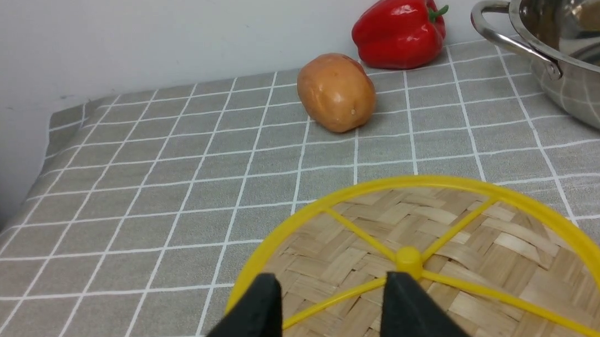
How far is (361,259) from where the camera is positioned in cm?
30.1

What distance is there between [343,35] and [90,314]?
35.9 centimetres

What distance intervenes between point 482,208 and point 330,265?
10.4cm

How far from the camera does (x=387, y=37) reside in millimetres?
479

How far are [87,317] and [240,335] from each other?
0.903 feet

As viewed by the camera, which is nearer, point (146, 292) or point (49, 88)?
point (146, 292)

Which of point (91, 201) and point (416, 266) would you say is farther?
point (91, 201)

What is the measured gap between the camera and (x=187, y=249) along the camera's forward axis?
35.5 cm

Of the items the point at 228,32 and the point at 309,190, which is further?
the point at 228,32

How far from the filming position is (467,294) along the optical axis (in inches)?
10.45

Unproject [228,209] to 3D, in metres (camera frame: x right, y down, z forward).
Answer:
(-0.054, 0.031, 0.381)

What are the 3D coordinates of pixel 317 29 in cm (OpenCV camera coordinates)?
(1.8, -14.6, 52.9)

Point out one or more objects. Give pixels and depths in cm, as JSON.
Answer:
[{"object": "lid", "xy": [408, 255], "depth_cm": 28.2}]

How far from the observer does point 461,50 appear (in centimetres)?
50.6

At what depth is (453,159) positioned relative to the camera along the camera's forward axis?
37.5cm

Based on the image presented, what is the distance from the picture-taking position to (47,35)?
56.0cm

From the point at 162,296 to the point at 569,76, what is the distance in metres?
0.313

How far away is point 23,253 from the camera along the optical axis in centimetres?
38.6
